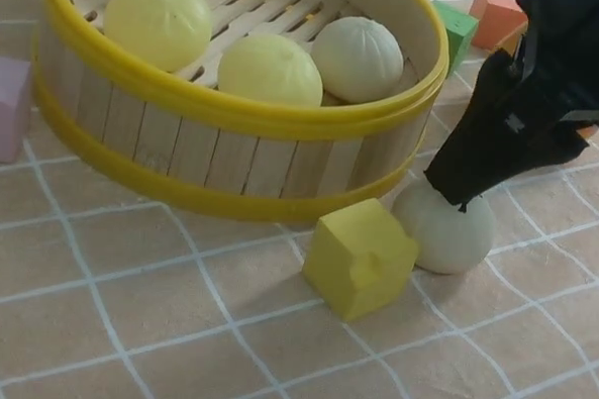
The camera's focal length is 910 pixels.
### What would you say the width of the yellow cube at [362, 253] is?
0.047 m

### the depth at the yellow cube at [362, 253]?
I'd say 0.391 m.

